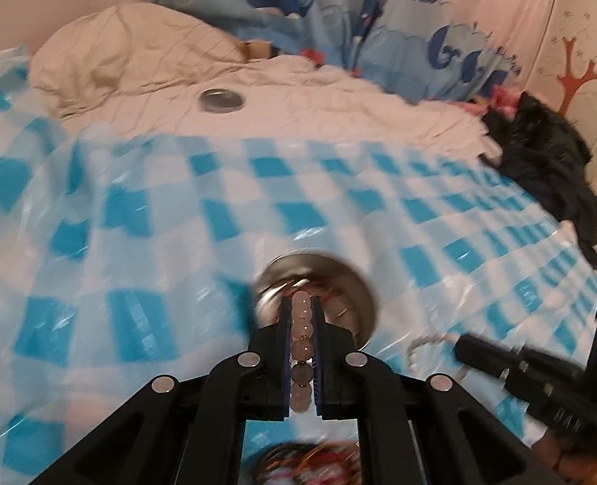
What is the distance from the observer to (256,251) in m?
0.25

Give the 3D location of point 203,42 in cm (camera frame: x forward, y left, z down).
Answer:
(63.9, 28.4, -59.5)

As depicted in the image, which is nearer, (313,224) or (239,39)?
(313,224)

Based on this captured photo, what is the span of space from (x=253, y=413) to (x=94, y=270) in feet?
0.55

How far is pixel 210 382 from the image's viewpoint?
0.07 m

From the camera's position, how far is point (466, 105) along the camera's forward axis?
0.94m

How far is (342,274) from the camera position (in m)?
0.23

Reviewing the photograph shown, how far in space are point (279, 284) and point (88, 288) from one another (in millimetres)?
152

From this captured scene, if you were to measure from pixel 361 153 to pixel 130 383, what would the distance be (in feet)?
1.50

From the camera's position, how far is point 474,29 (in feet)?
2.30

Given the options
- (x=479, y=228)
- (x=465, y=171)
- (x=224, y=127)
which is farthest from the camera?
(x=465, y=171)

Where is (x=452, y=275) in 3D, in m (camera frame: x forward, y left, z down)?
(0.295, -0.184, 0.040)

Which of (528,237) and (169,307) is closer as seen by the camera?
(169,307)

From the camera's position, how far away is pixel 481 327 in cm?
25.8

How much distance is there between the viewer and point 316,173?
391 mm

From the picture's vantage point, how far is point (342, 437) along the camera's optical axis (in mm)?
165

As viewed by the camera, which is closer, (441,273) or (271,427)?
(271,427)

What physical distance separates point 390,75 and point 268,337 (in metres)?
1.02

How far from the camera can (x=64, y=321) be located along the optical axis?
146mm

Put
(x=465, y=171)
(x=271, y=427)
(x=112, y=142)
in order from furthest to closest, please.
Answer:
1. (x=465, y=171)
2. (x=112, y=142)
3. (x=271, y=427)

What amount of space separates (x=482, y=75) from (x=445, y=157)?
0.89 metres

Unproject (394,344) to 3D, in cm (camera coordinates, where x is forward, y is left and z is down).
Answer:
(22.2, -8.4, 8.9)

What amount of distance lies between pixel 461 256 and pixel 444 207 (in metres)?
0.12
